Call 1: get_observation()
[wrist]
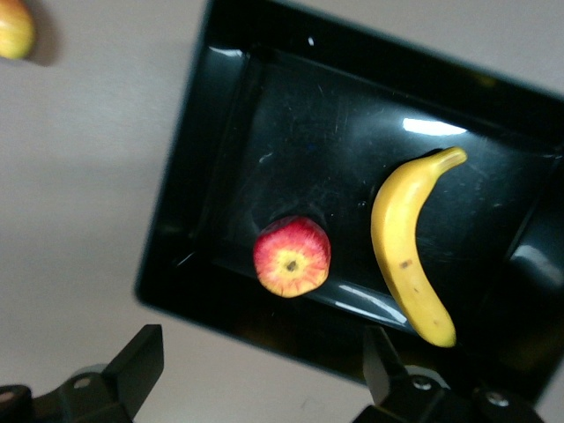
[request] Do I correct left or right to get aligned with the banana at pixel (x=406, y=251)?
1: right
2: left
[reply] 1: right
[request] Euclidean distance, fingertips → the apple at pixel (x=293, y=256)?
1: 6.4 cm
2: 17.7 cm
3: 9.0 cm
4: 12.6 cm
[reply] 4: 12.6 cm
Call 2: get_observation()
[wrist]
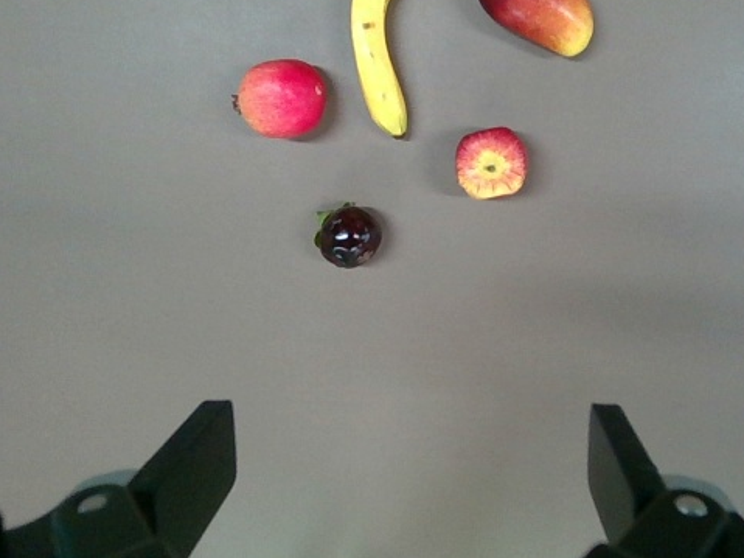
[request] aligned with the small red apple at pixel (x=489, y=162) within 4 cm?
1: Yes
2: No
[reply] 2: No
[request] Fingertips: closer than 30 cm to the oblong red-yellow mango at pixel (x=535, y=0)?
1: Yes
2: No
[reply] 2: No
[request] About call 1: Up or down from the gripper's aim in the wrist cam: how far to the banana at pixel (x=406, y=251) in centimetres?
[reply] Up by 1.8 cm.
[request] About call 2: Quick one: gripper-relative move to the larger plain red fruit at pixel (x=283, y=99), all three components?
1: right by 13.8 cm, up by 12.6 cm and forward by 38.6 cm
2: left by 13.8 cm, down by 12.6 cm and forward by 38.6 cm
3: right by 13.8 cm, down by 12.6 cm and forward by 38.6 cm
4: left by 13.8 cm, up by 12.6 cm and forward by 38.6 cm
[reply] 4: left by 13.8 cm, up by 12.6 cm and forward by 38.6 cm
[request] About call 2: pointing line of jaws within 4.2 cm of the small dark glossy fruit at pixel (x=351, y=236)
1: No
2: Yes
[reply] 1: No
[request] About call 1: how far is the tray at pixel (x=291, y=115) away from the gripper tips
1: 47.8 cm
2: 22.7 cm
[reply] 2: 22.7 cm
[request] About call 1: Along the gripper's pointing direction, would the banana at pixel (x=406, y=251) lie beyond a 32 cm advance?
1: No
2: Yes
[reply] 1: No
